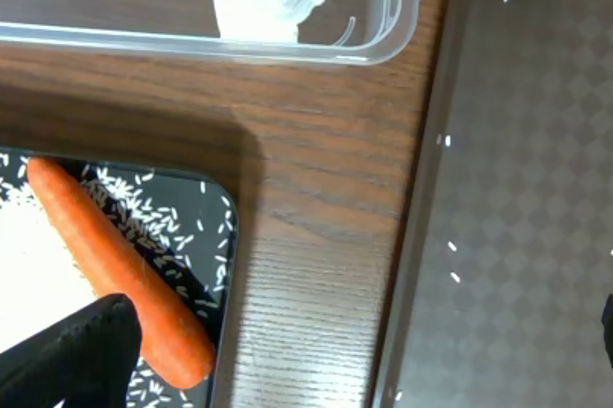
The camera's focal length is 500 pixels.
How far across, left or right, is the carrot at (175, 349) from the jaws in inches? left 4 inches
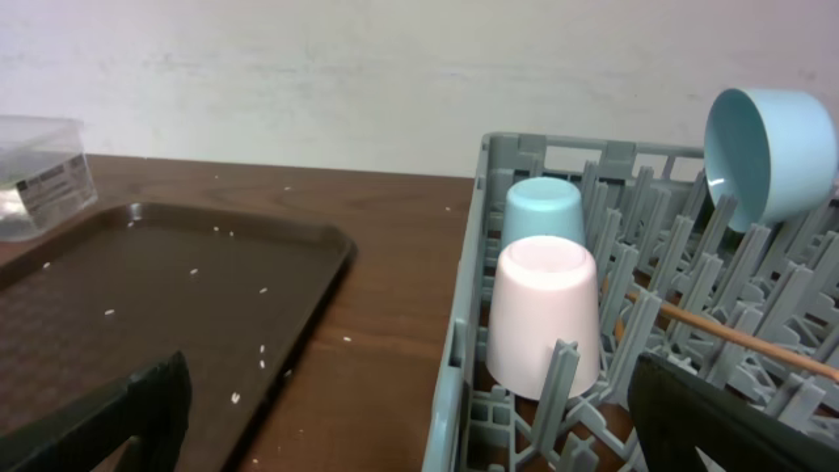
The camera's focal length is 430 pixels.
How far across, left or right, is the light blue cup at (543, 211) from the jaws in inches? right 4 inches
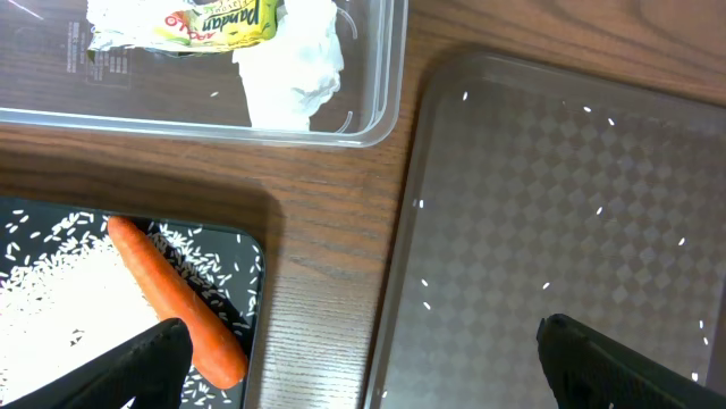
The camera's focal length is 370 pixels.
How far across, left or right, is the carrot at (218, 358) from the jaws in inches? left 4 inches
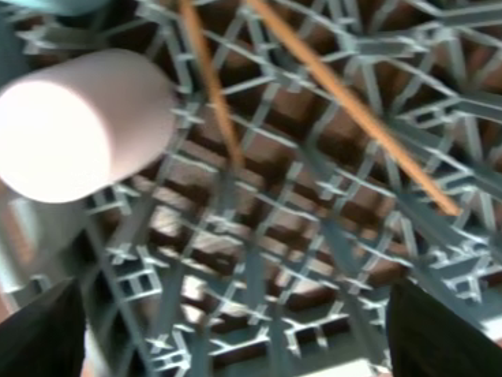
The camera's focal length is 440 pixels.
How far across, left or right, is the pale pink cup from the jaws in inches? left 3 inches
